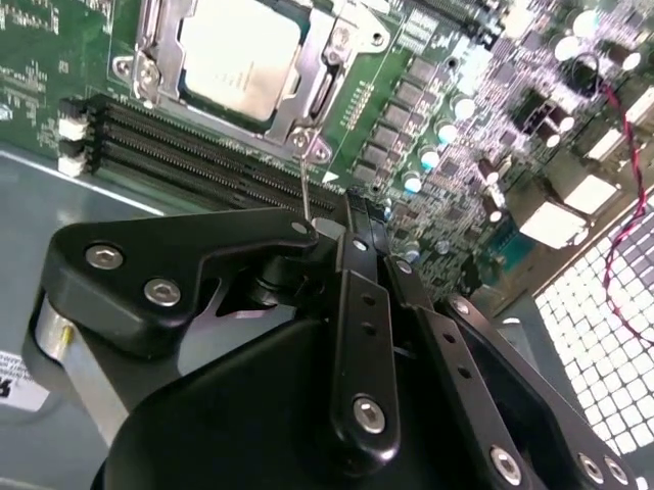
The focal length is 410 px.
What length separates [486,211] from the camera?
0.199m

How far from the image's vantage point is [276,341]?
78 mm

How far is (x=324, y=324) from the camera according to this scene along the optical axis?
0.088 meters

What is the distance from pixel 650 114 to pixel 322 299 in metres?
0.153

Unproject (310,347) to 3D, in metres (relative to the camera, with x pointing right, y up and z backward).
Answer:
(-0.003, -0.021, -0.081)

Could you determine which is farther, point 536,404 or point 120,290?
point 536,404

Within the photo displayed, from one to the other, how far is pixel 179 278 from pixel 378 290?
0.046 metres

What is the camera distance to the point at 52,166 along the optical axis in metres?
0.203

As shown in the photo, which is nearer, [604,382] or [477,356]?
[477,356]

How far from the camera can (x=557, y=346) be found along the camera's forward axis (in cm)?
16.8

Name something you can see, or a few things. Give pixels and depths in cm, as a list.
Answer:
- thin socket lever (305, 179): 20.0 cm

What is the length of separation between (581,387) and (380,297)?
109 millimetres

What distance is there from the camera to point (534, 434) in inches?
3.41

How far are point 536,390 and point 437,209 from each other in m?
0.126

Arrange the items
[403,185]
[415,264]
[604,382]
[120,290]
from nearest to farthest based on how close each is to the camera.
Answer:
[120,290], [604,382], [403,185], [415,264]

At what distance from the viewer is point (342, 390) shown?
0.209ft

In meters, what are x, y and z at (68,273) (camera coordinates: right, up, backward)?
(-0.042, -0.005, -0.066)

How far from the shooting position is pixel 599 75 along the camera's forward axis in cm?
14.9
